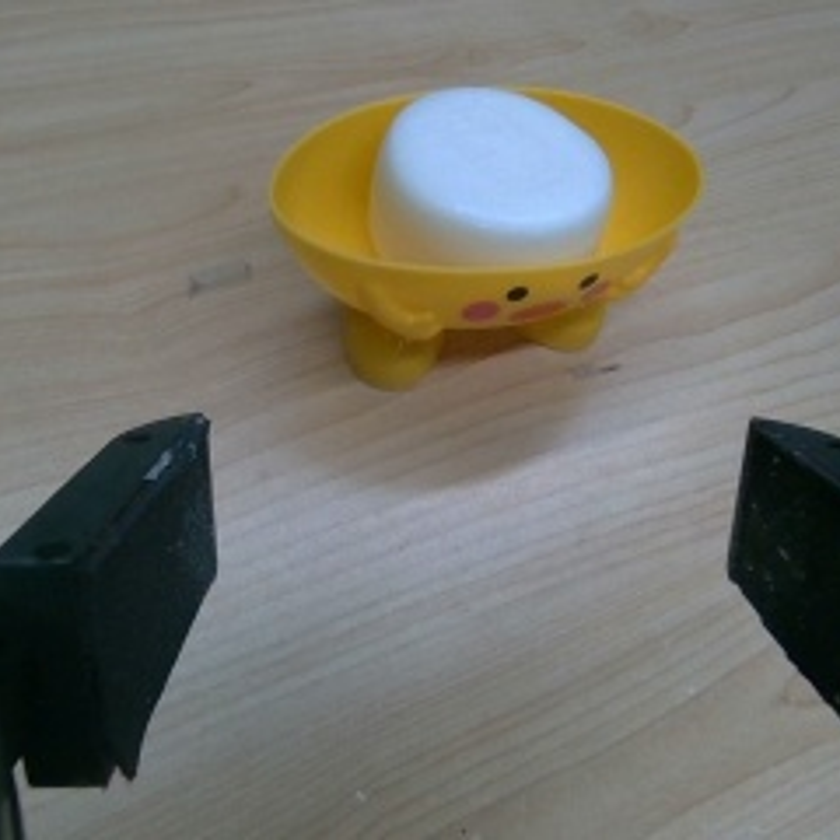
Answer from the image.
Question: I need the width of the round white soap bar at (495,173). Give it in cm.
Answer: 6.2 cm

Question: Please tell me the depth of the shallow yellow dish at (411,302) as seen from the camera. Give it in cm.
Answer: 19.3 cm, roughly.

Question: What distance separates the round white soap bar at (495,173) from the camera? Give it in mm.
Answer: Roughly 197 mm from the viewpoint.

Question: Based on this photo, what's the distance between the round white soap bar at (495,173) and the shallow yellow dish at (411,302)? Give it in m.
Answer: Estimated: 0.041 m.

